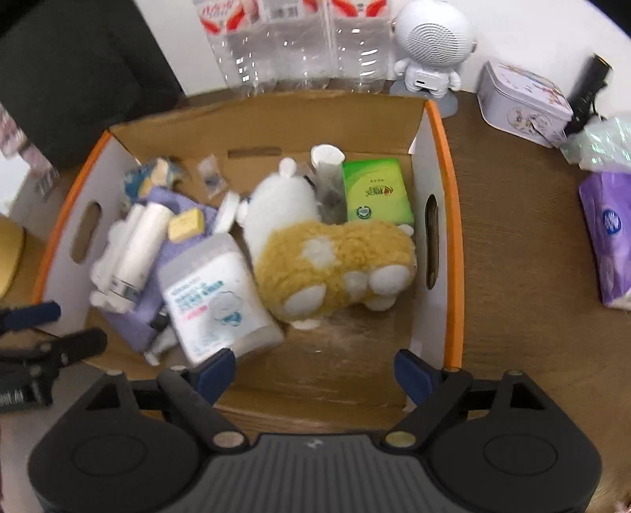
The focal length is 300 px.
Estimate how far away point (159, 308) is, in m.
0.23
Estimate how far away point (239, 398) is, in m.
0.19
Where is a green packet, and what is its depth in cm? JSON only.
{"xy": [373, 184], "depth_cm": 21.9}
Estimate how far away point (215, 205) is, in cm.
25.8
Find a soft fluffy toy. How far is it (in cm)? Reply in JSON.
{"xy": [312, 268], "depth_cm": 16.5}
